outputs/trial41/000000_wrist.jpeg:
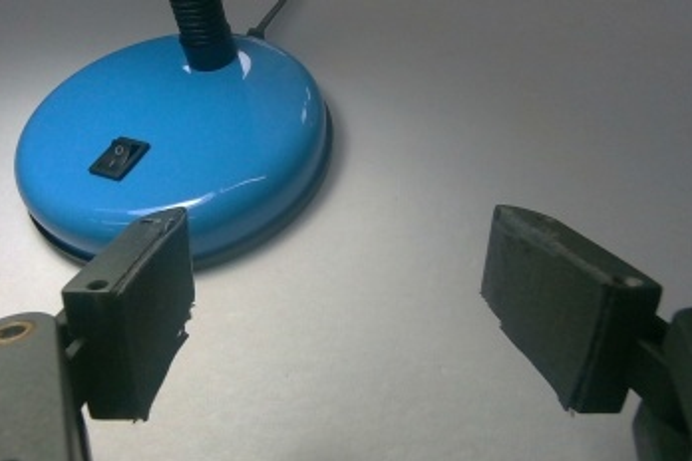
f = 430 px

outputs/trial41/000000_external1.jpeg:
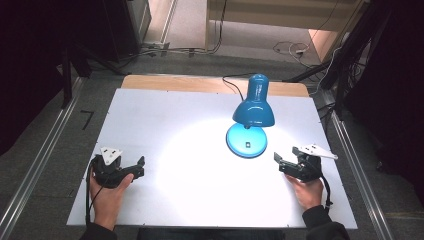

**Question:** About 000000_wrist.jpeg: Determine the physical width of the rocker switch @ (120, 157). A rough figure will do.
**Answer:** 0.02 m

